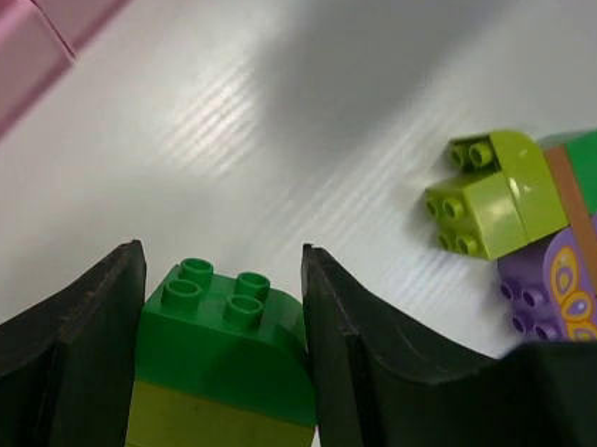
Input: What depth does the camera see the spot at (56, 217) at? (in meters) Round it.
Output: The spot at (56, 217) has a depth from the camera of 0.22 m.
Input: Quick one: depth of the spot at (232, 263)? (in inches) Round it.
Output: Looking through the camera, the spot at (232, 263) is about 9 in away.
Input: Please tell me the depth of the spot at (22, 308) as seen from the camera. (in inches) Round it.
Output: The range from the camera to the spot at (22, 308) is 8 in.
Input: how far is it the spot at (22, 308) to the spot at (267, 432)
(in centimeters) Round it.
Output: A string stretched from the spot at (22, 308) to the spot at (267, 432) would measure 13 cm.
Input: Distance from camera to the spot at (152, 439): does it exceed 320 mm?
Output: No.
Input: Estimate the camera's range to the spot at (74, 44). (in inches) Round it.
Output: The spot at (74, 44) has a depth from the camera of 8 in.
